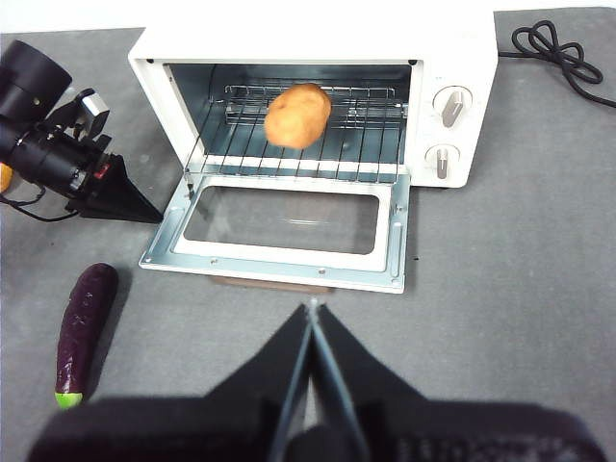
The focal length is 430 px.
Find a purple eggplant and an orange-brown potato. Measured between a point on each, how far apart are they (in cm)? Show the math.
Purple eggplant: pixel (82, 327), depth ≈ 45.0 cm
Orange-brown potato: pixel (297, 116), depth ≈ 47.7 cm
Gap across the image ≈ 31.6 cm
Depth gap = 47.7 − 45.0 = 2.7 cm
Total distance = √(gap across the image² + depth gap²) = √(31.6² + 2.7²) = 31.7 cm
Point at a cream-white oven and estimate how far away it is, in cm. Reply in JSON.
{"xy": [318, 42], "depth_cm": 42.0}
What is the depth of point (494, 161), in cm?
58.4
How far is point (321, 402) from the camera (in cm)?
10.5
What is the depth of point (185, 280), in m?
0.52
